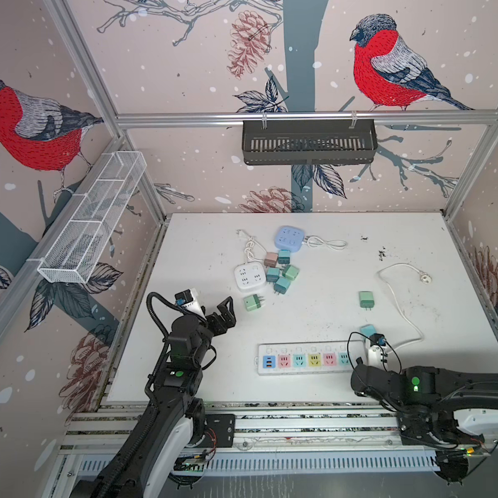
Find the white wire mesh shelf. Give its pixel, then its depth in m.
(74, 255), 0.719 m
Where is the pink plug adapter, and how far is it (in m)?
(271, 257), 1.079 m
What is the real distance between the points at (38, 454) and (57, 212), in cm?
55.4
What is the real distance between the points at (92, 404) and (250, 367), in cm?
45.0
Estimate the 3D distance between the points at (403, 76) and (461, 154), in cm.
37.4
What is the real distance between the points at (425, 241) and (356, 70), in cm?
65.4
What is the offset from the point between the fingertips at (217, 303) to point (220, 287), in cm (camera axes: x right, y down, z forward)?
-2.8, -1.7, 16.8
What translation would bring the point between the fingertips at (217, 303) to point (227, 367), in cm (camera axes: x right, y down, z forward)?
3.0, 18.1, -0.3
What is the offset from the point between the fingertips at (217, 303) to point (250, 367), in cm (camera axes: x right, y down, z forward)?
9.4, 17.9, -0.7
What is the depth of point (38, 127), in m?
0.697
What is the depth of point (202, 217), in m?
1.244
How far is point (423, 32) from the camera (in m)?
0.800
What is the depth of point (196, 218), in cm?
123.2
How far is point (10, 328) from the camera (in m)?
0.578
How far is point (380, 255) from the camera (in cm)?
110.3
